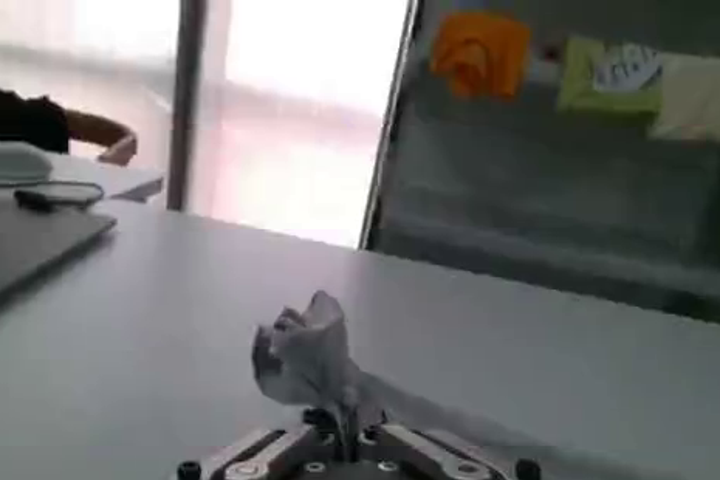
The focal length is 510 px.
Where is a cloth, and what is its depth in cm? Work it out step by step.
Position in the image: (483, 41)
Opposite edges: (435, 46), (524, 64)
Size in pixels = sqrt((524 - 435)^2 + (64 - 46)^2) = 91 px
True size ≈ 18.1 cm
Distance = focal length * true size / size in pixels = 510 * 18.1 / 91 = 101.4 cm
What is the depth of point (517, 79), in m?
1.019
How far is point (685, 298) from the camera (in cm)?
142.1
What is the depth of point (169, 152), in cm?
178.3
